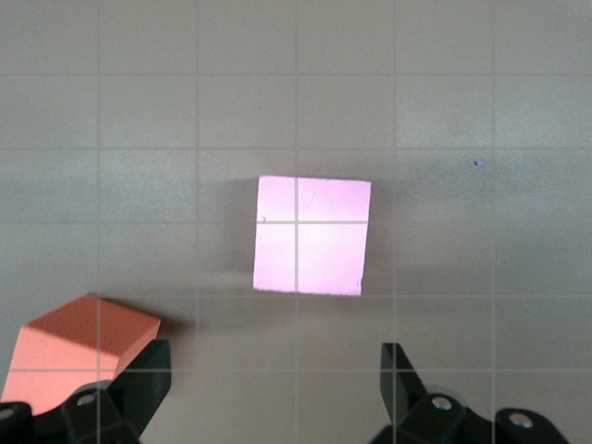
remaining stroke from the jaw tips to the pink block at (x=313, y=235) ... 1.4 inches
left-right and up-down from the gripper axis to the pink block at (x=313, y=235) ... 0.7 inches right, 2.1 inches up
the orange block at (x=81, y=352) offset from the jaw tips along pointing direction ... 1.5 inches
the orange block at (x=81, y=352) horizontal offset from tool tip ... 4.5 inches left
